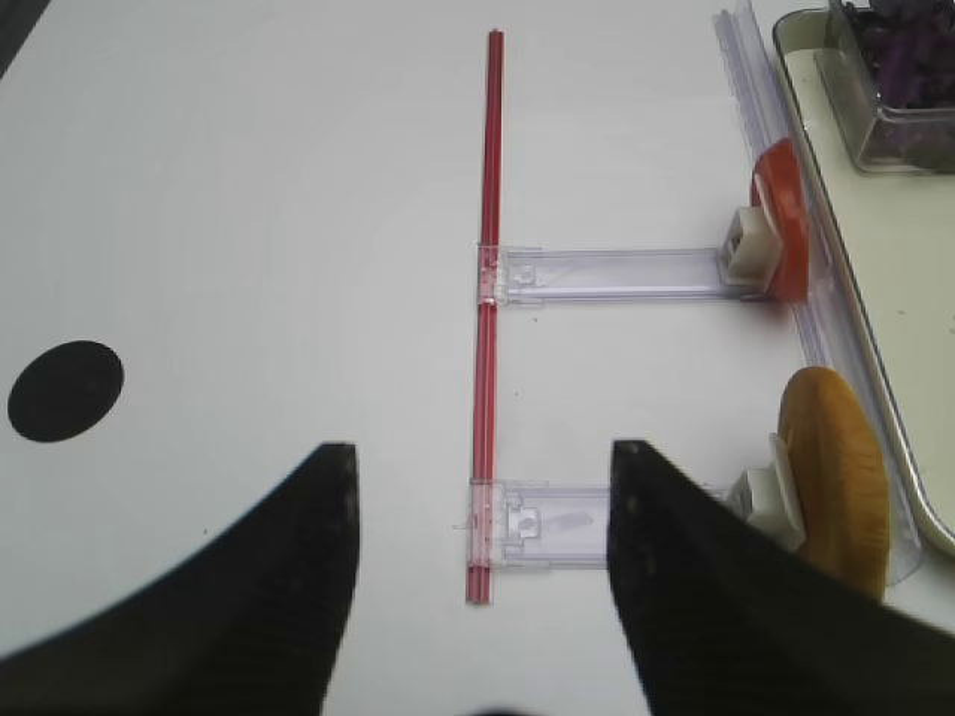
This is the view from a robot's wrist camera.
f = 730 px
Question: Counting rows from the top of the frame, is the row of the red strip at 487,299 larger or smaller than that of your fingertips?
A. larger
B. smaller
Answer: B

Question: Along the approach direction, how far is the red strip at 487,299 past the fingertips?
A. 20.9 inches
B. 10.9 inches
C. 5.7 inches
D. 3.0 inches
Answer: B

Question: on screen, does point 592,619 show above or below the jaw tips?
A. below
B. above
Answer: A

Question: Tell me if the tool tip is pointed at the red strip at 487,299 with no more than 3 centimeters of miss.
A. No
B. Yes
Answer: A

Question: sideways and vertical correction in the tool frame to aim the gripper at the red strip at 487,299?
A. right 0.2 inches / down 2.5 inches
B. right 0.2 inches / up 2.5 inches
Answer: A

